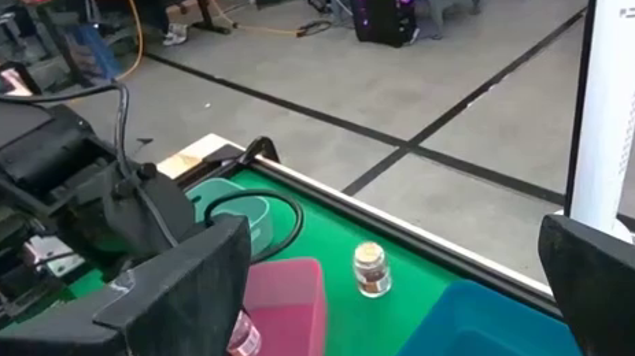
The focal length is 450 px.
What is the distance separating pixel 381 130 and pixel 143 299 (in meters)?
2.442

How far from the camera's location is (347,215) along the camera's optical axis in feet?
2.149

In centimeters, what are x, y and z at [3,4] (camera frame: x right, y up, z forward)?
(-260.0, 145.0, 392.7)

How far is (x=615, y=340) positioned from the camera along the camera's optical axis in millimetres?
81

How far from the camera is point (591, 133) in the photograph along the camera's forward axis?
1228 millimetres

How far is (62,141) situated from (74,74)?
4.497m

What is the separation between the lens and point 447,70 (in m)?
2.894

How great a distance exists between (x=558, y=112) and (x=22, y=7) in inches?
169.98

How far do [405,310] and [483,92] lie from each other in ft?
7.593

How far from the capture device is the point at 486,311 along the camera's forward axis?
43.9cm

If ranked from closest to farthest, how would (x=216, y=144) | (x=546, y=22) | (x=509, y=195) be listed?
(x=216, y=144) < (x=509, y=195) < (x=546, y=22)

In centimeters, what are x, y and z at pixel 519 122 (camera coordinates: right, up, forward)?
(105.1, 28.9, 221.7)

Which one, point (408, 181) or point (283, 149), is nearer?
point (408, 181)

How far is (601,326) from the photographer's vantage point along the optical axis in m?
0.085

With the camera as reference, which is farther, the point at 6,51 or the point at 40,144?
the point at 6,51

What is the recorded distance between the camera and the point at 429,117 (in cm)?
246.9

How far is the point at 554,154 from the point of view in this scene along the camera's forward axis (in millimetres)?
1965

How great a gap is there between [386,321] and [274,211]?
10.76 inches

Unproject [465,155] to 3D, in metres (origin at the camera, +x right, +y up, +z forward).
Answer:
(0.722, 0.110, 2.108)

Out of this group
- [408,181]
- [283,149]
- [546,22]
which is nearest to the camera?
[408,181]

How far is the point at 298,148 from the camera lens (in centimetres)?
251.8

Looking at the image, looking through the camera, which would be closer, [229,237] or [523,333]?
[229,237]

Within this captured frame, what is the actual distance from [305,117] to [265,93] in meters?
0.570
